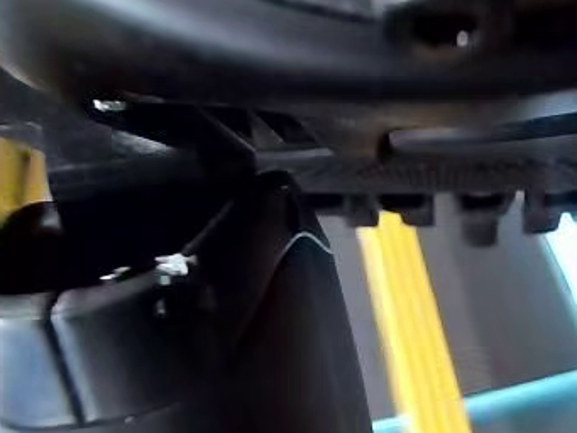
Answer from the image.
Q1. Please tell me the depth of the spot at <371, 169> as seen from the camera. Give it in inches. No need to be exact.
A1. Roughly 3 in.

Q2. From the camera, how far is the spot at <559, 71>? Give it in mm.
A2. Roughly 49 mm.

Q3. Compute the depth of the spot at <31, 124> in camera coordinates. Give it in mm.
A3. Roughly 74 mm.

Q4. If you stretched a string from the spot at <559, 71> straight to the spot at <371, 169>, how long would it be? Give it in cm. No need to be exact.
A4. Roughly 3 cm.

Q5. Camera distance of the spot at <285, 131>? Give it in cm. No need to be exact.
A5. Roughly 7 cm.

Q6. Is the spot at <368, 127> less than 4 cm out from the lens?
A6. No.

